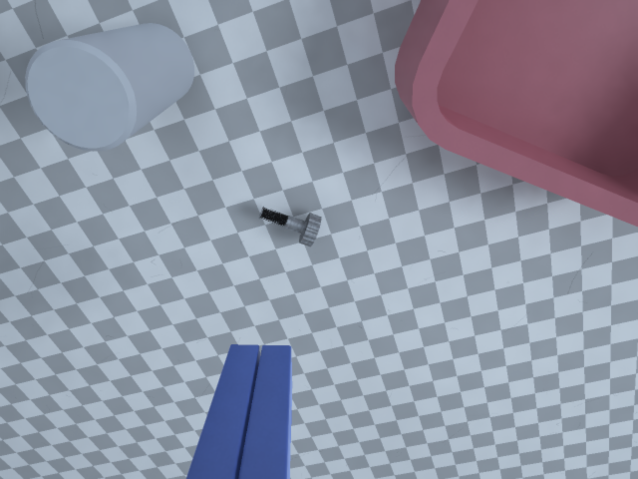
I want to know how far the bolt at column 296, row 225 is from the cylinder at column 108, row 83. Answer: About 9.6 centimeters
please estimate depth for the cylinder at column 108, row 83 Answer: About 11.1 centimeters
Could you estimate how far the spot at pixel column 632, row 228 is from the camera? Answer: About 20.0 centimeters
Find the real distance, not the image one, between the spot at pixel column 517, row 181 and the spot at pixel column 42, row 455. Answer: About 33.5 centimeters
